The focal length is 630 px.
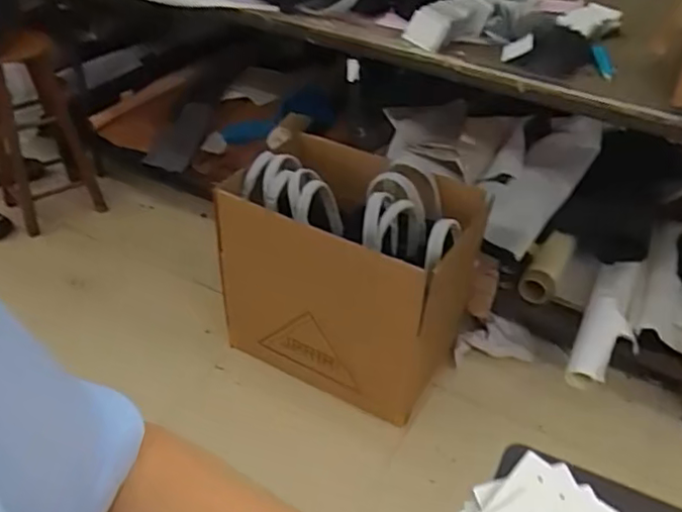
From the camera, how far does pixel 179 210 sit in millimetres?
2371

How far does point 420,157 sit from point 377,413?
2.599 feet

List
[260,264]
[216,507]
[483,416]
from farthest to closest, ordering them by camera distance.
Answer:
[483,416], [260,264], [216,507]

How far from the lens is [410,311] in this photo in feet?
4.84

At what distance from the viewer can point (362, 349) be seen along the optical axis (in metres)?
1.63

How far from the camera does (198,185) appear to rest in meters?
2.31

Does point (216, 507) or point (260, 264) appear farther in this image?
point (260, 264)

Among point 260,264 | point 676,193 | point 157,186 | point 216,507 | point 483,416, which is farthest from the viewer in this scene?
point 157,186

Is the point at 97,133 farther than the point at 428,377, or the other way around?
the point at 97,133

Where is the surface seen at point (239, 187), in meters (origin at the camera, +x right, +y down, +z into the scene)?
(-0.267, -0.182, 1.679)

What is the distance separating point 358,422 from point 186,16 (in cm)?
153.3

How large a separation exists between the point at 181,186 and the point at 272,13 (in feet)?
2.83

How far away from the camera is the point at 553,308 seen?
1825 millimetres

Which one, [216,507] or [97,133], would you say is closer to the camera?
[216,507]

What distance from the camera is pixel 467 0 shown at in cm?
158.9

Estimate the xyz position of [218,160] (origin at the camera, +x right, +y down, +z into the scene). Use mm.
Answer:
(-440, -345, 2283)

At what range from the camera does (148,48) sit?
242.5cm

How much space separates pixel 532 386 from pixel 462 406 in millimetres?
214

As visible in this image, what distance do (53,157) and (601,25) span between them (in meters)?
1.95

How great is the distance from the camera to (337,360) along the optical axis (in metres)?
1.69

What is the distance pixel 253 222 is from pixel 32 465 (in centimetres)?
129.8

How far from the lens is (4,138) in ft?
6.91

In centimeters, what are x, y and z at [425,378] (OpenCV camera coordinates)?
(25.4, 36.6, 188.6)
